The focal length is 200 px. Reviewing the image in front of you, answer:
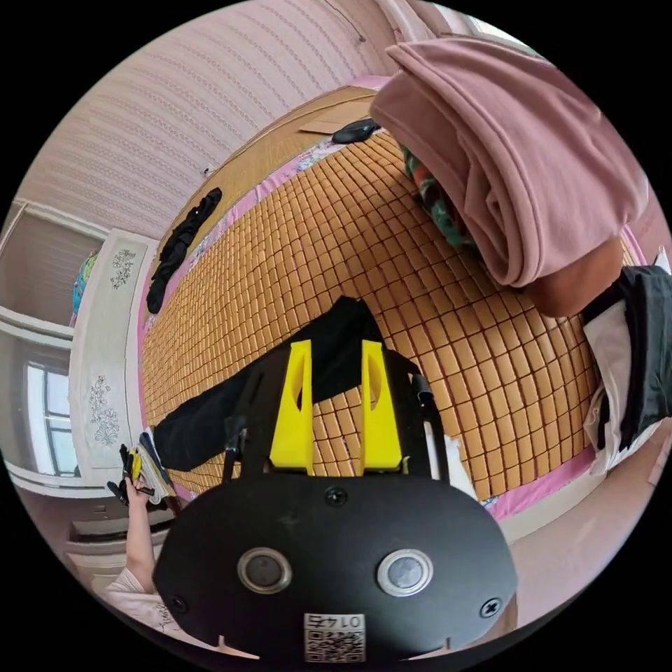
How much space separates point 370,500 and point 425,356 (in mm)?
213

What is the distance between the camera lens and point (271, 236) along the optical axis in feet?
1.313

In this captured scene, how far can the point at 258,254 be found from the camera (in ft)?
1.328

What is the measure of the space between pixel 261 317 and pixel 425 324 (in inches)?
11.55

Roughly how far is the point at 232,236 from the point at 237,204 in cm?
17.2

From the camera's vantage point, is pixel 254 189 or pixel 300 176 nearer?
pixel 300 176

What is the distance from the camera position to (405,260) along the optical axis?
257 millimetres

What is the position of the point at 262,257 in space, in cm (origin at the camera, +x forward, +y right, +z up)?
(39.5, -16.7, 19.1)

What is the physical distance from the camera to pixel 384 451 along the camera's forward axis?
6.0 centimetres

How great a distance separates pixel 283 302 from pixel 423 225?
0.271 m

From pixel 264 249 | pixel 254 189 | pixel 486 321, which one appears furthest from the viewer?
pixel 254 189

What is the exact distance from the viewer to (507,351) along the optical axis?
0.603ft

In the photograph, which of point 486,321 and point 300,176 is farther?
point 300,176

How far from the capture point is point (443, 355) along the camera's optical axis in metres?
0.219

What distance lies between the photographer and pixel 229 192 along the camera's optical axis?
0.597 meters

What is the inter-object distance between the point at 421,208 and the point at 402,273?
0.126 meters

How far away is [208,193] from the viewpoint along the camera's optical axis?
0.613 metres

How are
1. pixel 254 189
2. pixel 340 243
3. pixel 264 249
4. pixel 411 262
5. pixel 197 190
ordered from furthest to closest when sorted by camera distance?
pixel 197 190 → pixel 254 189 → pixel 264 249 → pixel 340 243 → pixel 411 262

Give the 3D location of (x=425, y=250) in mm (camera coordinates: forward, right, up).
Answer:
(245, 126, 132)

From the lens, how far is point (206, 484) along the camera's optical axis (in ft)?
1.303

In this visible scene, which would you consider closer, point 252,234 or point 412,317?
point 412,317

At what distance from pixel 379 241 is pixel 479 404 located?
26.8 centimetres

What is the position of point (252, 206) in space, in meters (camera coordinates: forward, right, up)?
(0.474, -0.256, 0.413)
